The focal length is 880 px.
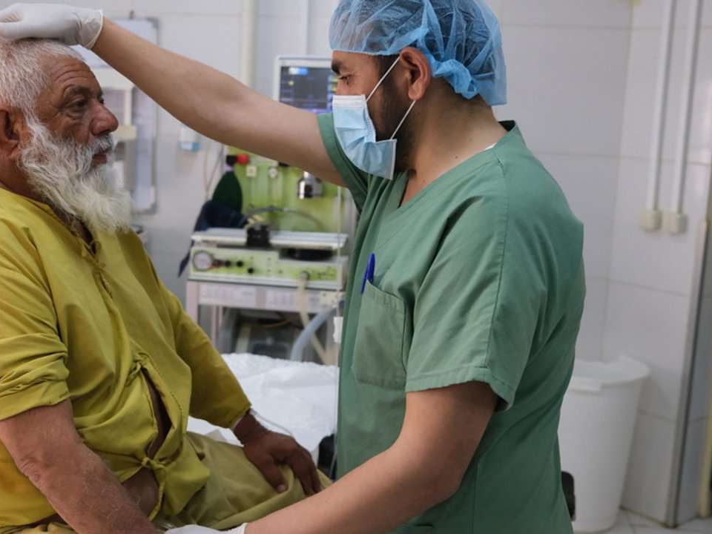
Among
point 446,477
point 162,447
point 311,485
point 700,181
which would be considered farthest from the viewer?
point 700,181

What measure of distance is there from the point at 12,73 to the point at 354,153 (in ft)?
1.79

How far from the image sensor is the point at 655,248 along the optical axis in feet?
10.5

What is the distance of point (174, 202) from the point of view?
13.3 feet

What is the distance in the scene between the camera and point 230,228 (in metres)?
3.61

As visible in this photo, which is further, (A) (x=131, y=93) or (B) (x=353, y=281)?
(A) (x=131, y=93)

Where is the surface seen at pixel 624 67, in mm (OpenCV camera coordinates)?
(982, -732, 3260)

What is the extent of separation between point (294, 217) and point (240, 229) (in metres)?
0.25

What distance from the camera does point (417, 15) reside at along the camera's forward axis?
122cm

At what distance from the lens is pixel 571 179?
3336 mm

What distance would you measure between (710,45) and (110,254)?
7.49ft

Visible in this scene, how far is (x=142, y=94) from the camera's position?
390 centimetres

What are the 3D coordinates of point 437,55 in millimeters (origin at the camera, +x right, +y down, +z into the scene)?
(113, -294, 1225)

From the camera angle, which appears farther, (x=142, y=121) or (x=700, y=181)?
(x=142, y=121)

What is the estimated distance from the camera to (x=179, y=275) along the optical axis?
12.6 feet

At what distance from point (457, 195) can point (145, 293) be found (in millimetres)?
633

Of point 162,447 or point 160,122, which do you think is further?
point 160,122

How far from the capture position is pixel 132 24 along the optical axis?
12.8ft

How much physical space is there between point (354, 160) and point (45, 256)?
49 cm

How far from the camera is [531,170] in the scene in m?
1.19

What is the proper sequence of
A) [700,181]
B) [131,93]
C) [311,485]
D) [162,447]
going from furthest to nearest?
[131,93] → [700,181] → [311,485] → [162,447]

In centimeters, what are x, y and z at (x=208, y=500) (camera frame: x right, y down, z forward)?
(-26, 40, 151)

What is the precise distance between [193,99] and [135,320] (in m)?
0.40
